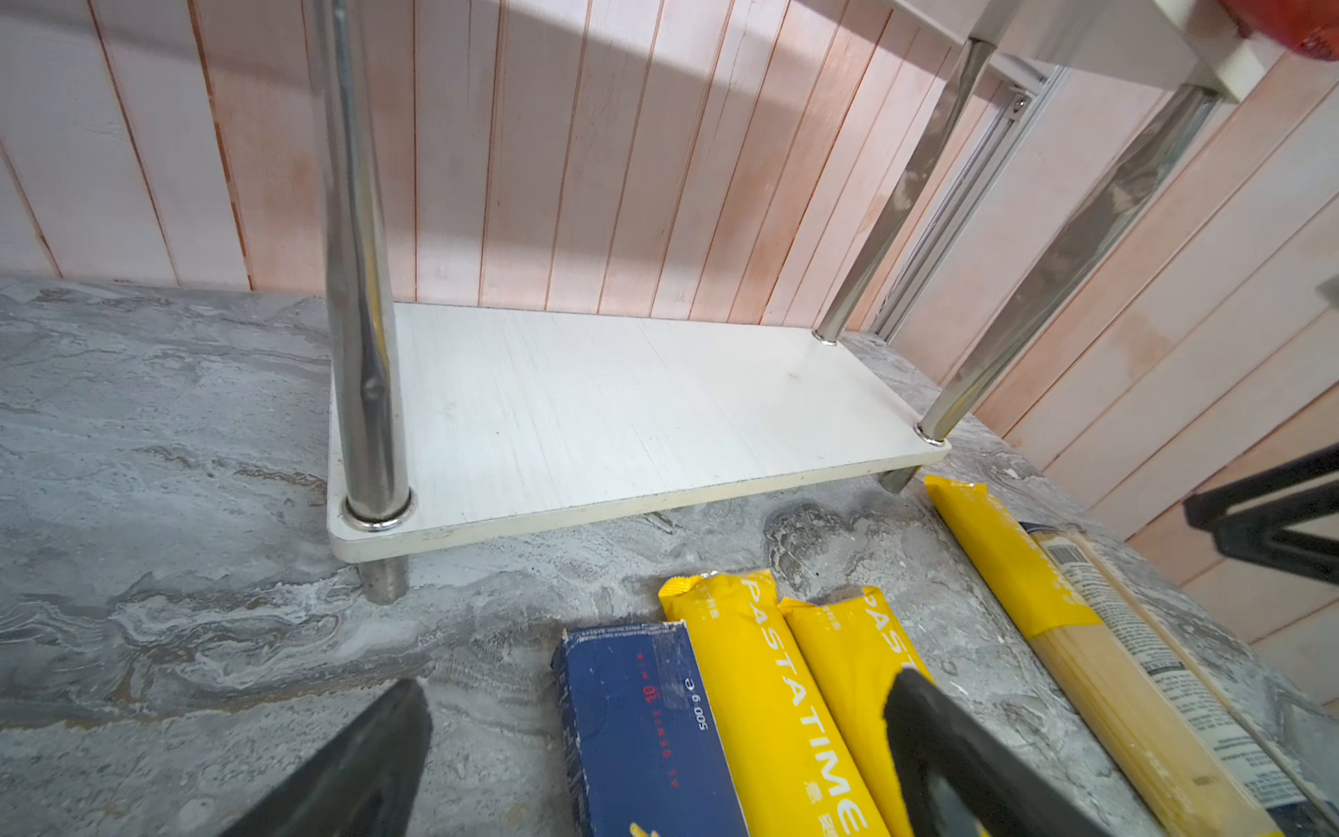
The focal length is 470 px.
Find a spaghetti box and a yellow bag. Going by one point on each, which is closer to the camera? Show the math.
Spaghetti box: at (648, 774), depth ≈ 19.9 cm
Yellow bag: at (802, 792), depth ≈ 22.4 cm
Comparison: 19.9 < 22.4
Closer to the camera: spaghetti box
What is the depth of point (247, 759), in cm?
19.4
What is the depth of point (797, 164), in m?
0.605
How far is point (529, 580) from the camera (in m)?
0.291
